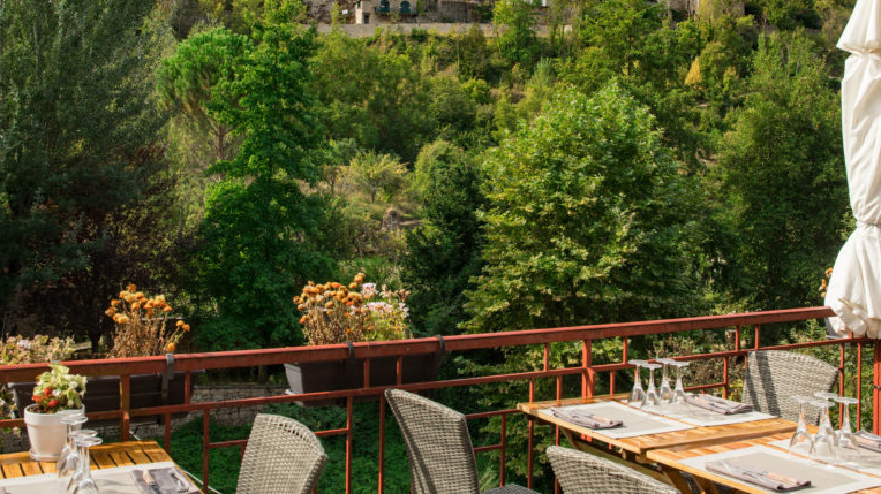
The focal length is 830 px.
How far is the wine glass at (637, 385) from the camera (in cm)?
347.9
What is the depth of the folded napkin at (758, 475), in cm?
252.1
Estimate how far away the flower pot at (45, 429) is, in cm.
247.7
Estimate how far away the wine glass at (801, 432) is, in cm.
290.2
